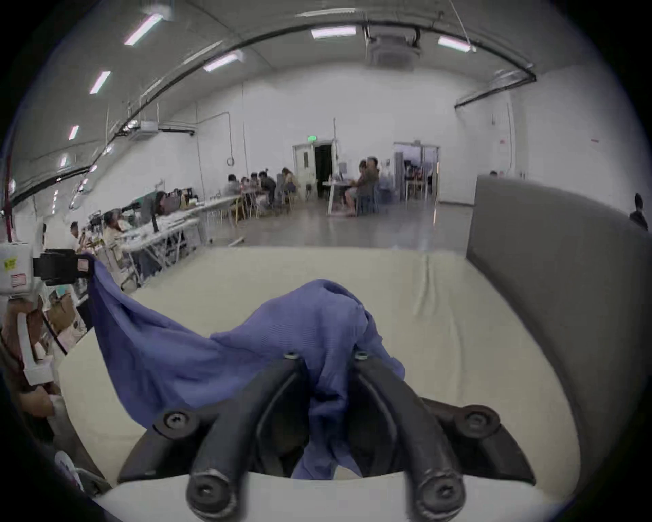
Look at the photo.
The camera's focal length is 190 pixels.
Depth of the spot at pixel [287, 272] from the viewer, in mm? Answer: About 952 millimeters.
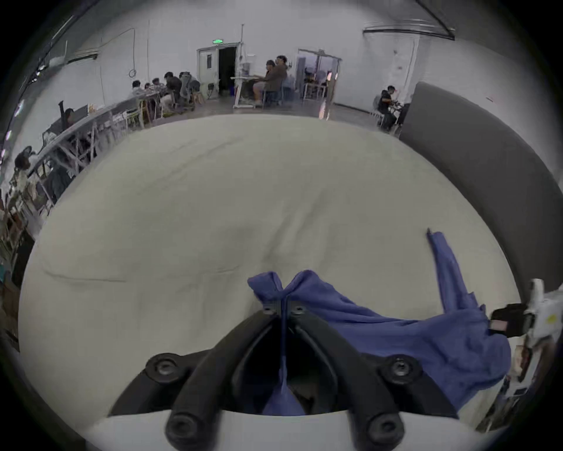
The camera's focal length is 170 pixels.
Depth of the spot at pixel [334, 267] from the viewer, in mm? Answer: About 232 millimeters.
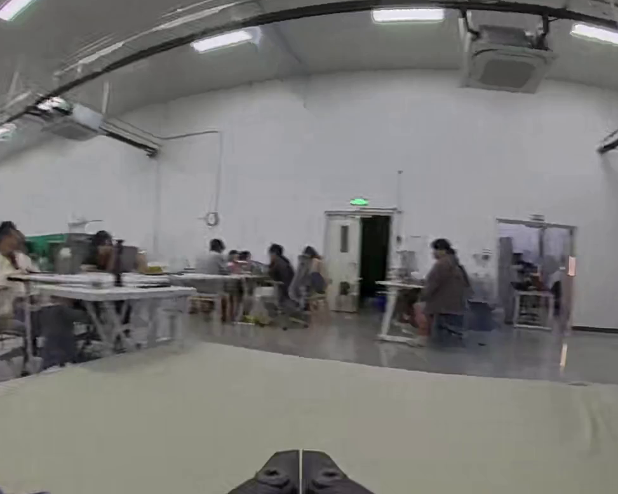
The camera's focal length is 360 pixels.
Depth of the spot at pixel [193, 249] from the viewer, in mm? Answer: About 8340 millimeters.
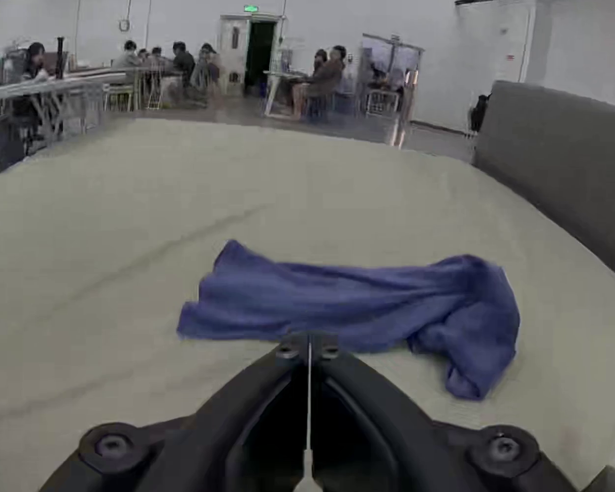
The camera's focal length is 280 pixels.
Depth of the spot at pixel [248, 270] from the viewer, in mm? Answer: About 397 millimeters.
